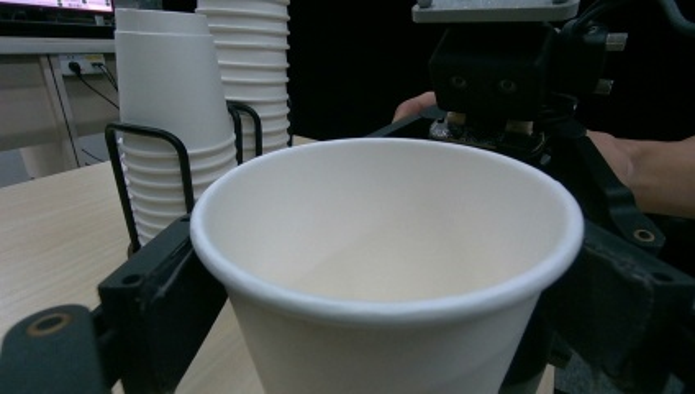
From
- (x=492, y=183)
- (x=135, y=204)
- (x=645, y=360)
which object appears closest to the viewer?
(x=645, y=360)

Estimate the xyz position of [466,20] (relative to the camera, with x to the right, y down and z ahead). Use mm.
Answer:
(45, -67, 135)

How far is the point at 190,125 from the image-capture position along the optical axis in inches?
9.99

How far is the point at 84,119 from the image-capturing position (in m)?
1.359

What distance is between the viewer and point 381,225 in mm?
118

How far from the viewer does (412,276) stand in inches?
4.59

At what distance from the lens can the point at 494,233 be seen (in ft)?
0.292

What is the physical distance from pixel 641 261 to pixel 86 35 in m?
1.711

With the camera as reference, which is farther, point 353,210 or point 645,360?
point 353,210

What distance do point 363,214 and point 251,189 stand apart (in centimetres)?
3.8

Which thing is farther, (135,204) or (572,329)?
(135,204)

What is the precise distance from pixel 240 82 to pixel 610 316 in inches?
12.43

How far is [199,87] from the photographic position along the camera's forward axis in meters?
0.253

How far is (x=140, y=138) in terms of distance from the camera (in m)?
0.250

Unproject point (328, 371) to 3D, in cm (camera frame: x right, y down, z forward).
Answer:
(-0.3, 3.0, 6.1)

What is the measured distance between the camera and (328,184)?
113 mm

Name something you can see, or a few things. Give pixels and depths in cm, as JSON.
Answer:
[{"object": "cup", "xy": [386, 247], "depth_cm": 11.9}]

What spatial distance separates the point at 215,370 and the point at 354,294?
0.151 metres
